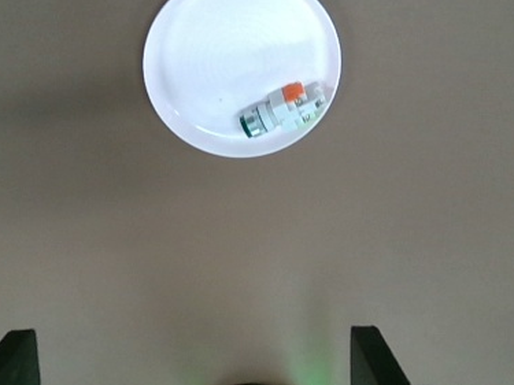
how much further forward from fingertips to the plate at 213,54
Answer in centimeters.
35.1 centimeters

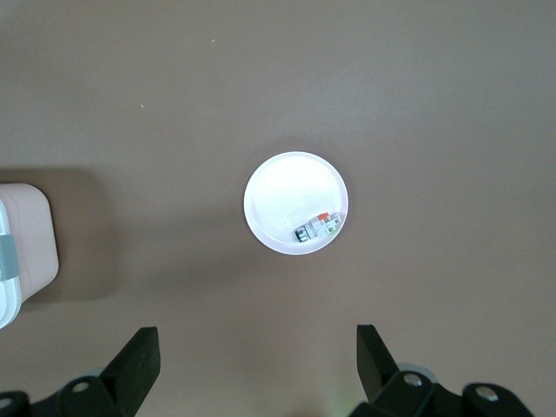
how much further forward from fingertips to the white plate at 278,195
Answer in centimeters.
44.7 centimeters

